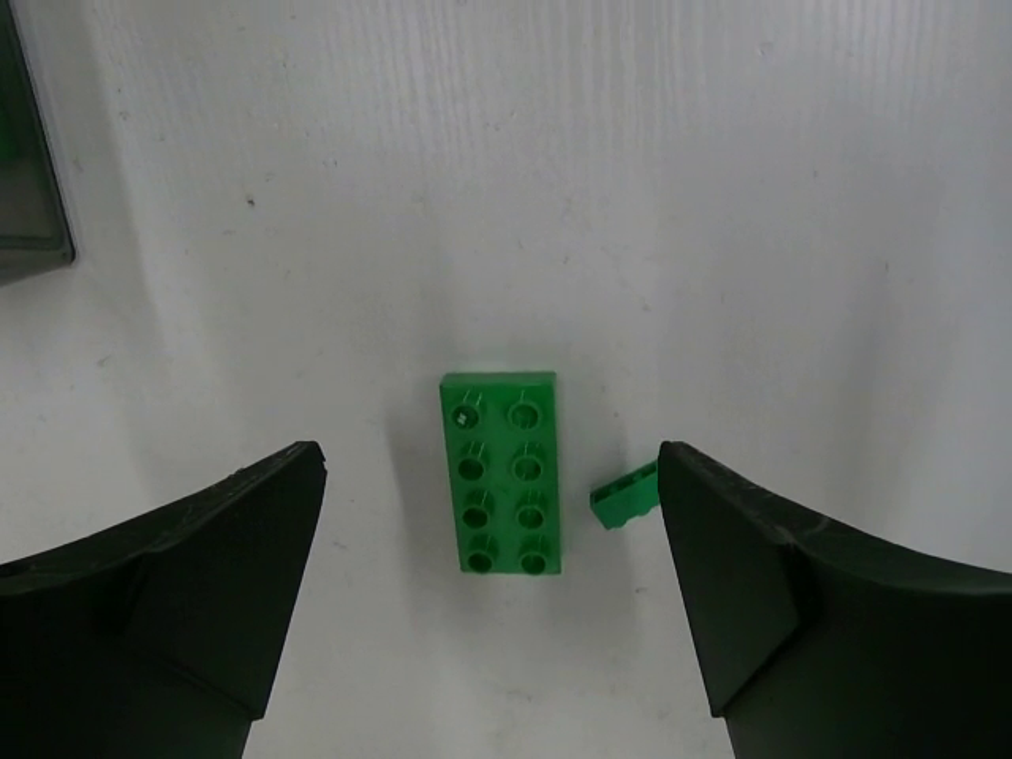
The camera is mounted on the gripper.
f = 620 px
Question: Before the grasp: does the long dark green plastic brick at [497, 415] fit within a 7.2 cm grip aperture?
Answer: yes

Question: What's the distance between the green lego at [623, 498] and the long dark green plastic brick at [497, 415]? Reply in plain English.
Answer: roughly 4.4 cm

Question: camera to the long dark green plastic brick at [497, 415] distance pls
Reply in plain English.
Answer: Its depth is about 16.9 cm.

